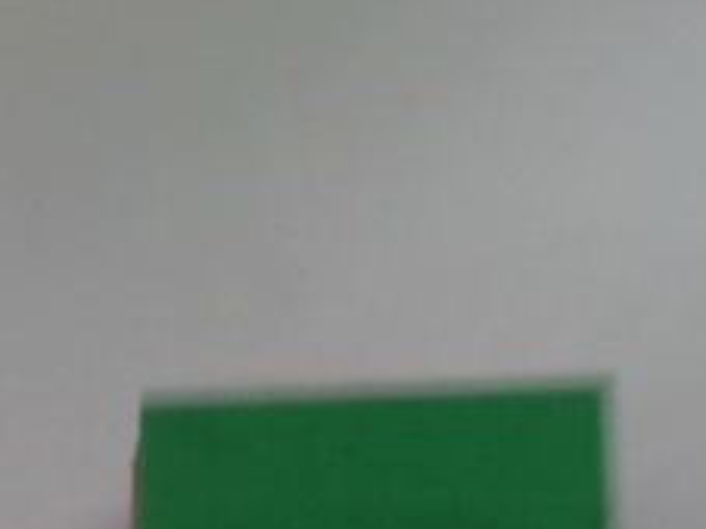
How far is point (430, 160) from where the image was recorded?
0.222 m

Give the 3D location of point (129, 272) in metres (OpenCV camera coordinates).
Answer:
(-0.035, 0.001, 0.223)

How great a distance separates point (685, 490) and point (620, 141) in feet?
0.179

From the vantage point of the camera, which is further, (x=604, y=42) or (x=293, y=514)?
(x=604, y=42)

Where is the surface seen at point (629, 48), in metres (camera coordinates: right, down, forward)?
(0.044, -0.035, 0.222)

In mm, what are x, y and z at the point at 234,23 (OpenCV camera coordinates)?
(-19, -40, 233)

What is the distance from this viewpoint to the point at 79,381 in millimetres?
221

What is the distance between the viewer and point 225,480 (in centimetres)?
14.2

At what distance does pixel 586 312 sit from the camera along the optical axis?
0.712 ft

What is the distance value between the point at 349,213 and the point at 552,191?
1.26 inches

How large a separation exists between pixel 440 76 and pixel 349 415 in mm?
96

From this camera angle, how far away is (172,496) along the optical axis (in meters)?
0.142

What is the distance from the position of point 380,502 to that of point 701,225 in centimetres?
9.8

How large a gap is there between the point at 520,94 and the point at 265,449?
0.099 m

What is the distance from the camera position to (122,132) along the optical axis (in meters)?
0.230

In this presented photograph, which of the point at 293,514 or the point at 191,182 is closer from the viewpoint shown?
the point at 293,514

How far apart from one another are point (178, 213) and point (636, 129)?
0.073 m

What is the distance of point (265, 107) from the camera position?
22.8 cm

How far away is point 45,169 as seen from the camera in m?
0.230

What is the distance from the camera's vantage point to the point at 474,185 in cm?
22.0
